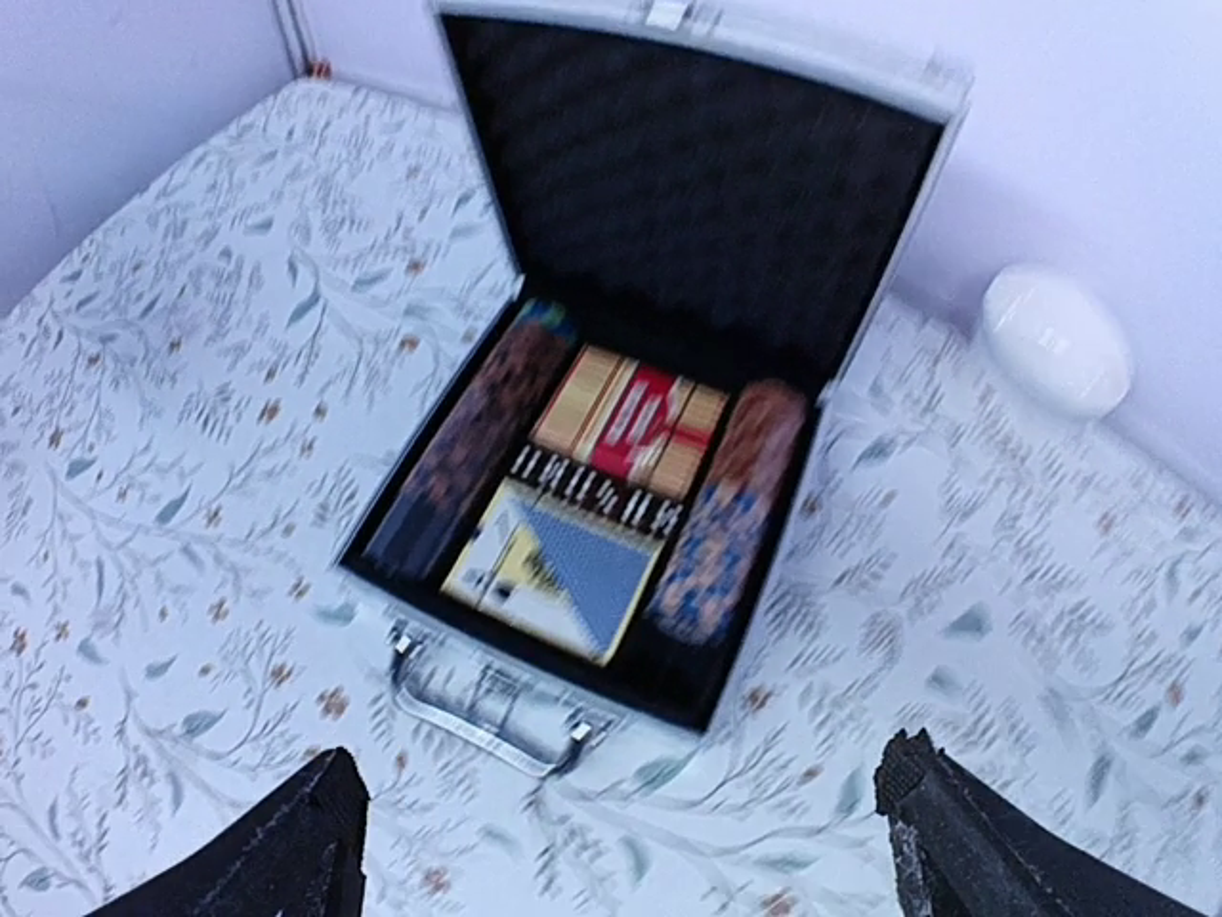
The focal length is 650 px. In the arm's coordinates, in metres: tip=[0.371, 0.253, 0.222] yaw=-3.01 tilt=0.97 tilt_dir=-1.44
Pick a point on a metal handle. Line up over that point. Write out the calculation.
Metal handle: at (474, 732)
Going straight down, the gripper lands at: (621, 795)
Gap right in the image ≈ -0.072 m
Gap up in the image ≈ 0.031 m
Image right, in the arm's axes = (cos(yaw), sin(yaw)) = (cos(-3.01), sin(-3.01)) = (-0.991, -0.131)
Image up, in the arm's axes = (-sin(yaw), cos(yaw)) = (0.131, -0.991)
Move = gap right × image right + gap up × image up = -0.072 × (-0.991, -0.131) + 0.031 × (0.131, -0.991) = (0.075, -0.021) m
Target = tip + move = (0.371, 0.253) + (0.075, -0.021) = (0.446, 0.232) m
Distance to move = √(0.075² + (-0.021)²) = 0.078 m
Lined up already (within 0.02 m)? 0.078 ≥ 0.02, so no
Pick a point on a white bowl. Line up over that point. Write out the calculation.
White bowl: at (1054, 339)
Going straight down, the gripper lands at: (621, 795)
Gap right in the image ≈ 0.304 m
Gap up in the image ≈ 0.250 m
Image right, in the arm's axes = (cos(yaw), sin(yaw)) = (cos(-3.01), sin(-3.01)) = (-0.991, -0.131)
Image up, in the arm's axes = (-sin(yaw), cos(yaw)) = (0.131, -0.991)
Move = gap right × image right + gap up × image up = 0.304 × (-0.991, -0.131) + 0.250 × (0.131, -0.991) = (-0.269, -0.288) m
Target = tip + move = (0.371, 0.253) + (-0.269, -0.288) = (0.102, -0.035) m
Distance to move = √((-0.269)² + (-0.288)²) = 0.394 m
Lined up already (within 0.02 m)? 0.394 ≥ 0.02, so no
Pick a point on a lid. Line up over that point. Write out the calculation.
Lid: at (688, 191)
Going straight down, the gripper lands at: (621, 795)
Gap right in the image ≈ 0.033 m
Gap up in the image ≈ 0.227 m
Image right, in the arm's axes = (cos(yaw), sin(yaw)) = (cos(-3.01), sin(-3.01)) = (-0.991, -0.131)
Image up, in the arm's axes = (-sin(yaw), cos(yaw)) = (0.131, -0.991)
Move = gap right × image right + gap up × image up = 0.033 × (-0.991, -0.131) + 0.227 × (0.131, -0.991) = (-0.003, -0.229) m
Target = tip + move = (0.371, 0.253) + (-0.003, -0.229) = (0.368, 0.024) m
Distance to move = √((-0.003)² + (-0.229)²) = 0.229 m
Lined up already (within 0.02 m)? 0.229 ≥ 0.02, so no
